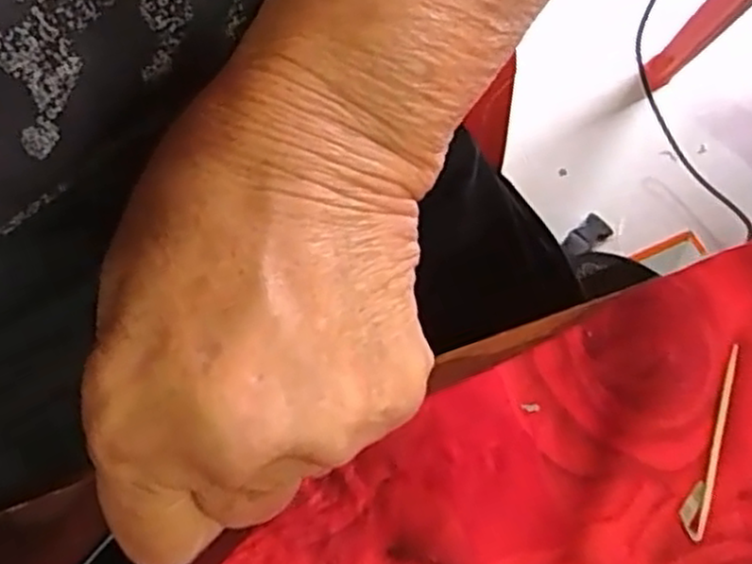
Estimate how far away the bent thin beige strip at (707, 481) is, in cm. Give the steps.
Opposite edges: (736, 343), (687, 538)
Physical size ≈ 6.4 cm
Apparent size = √((736 - 687)² + (538 - 343)²) = 201 px
Focal length ≈ 730 px
Depth = focal length × physical size / apparent size = 730 × 6.4 / 201 = 23.2 cm
